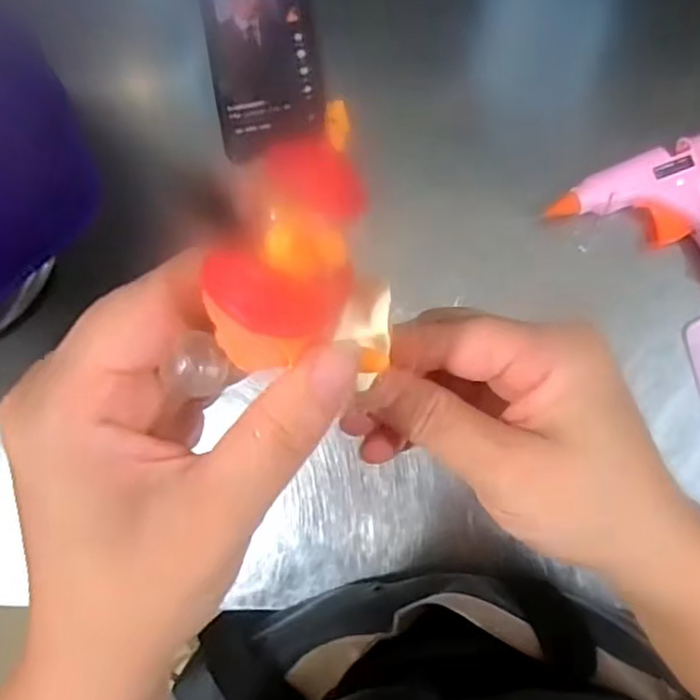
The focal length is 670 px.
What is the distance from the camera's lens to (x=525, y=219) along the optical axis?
18.77 inches

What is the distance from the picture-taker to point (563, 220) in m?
0.47

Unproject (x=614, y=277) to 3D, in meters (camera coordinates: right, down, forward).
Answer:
(0.189, -0.052, 0.465)

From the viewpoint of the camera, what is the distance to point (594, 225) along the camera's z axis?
18.45 inches

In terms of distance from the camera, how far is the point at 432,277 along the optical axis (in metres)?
0.47

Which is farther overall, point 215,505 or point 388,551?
point 388,551

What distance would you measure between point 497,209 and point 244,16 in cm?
22.7

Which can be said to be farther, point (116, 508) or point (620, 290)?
point (620, 290)

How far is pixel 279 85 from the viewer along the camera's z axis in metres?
0.50

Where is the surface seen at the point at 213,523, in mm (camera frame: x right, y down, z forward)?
(-33, 42, 164)

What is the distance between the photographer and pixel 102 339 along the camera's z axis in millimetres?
166

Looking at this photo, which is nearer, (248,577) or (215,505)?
(215,505)

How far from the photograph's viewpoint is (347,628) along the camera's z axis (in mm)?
370

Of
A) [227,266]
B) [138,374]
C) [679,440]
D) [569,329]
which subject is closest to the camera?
[227,266]

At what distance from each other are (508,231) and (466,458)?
0.31m

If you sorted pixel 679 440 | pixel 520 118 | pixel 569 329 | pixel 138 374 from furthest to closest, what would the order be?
pixel 520 118
pixel 679 440
pixel 569 329
pixel 138 374

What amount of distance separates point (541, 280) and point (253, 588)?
299mm

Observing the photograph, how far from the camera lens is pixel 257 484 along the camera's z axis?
16.4cm

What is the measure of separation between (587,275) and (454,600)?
25.2 cm

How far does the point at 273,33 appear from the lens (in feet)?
1.66

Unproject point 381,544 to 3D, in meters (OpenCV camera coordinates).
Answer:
(0.022, 0.136, 0.458)

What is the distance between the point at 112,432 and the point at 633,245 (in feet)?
1.33

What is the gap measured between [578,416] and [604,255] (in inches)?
12.32
